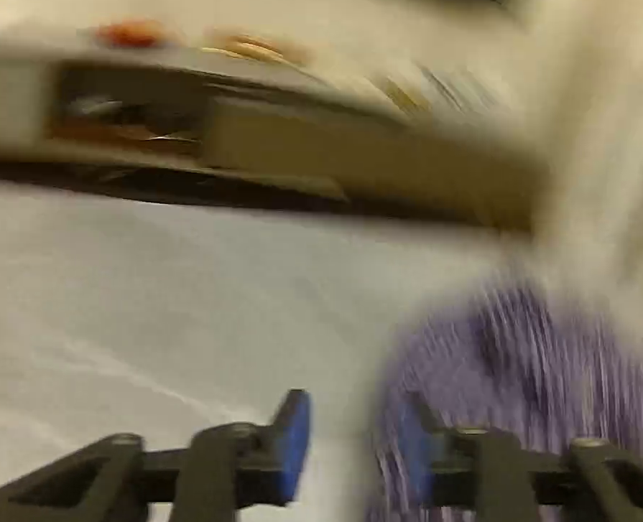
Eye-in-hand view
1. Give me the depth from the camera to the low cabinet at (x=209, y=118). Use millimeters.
1469
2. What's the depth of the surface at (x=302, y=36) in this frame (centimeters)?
166.0
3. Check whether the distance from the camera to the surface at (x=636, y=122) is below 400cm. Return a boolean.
true
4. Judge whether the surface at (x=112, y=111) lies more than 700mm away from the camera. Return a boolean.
true
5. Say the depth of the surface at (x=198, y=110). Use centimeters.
153.7
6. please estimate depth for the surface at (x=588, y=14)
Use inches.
70.8
